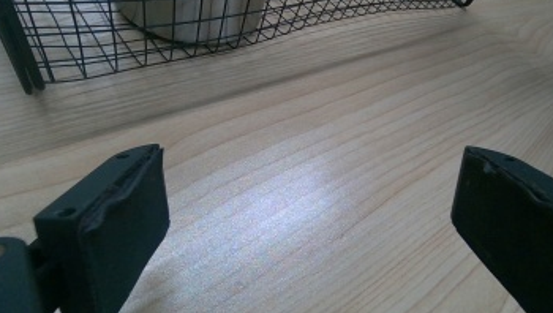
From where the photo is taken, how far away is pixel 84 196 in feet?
0.226

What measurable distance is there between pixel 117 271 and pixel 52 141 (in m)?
0.096

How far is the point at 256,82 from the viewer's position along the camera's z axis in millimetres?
194

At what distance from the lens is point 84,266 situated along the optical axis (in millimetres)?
64

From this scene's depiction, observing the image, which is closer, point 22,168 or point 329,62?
point 22,168

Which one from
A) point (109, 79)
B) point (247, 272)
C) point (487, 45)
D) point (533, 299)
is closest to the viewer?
point (533, 299)

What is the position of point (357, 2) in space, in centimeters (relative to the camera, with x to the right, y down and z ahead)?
(6.7, -12.6, 28.2)

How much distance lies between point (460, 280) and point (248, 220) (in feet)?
0.327

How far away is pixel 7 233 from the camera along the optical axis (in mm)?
119

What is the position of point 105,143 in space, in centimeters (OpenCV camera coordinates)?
(-7.3, -0.6, 14.9)

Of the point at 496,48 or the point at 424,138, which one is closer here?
the point at 424,138

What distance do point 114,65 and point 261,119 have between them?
78 millimetres

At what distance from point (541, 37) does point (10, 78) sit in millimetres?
445

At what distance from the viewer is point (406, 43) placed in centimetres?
26.3

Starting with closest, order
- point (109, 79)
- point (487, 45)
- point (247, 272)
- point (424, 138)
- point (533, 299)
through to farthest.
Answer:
point (533, 299), point (247, 272), point (109, 79), point (424, 138), point (487, 45)

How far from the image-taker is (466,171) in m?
0.095

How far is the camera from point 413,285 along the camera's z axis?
143mm

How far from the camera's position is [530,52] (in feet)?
1.038

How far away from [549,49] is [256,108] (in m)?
0.331

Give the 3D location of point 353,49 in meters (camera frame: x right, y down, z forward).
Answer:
(0.053, -0.074, 0.239)

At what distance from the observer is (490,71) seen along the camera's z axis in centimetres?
27.3

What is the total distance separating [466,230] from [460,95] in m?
0.175
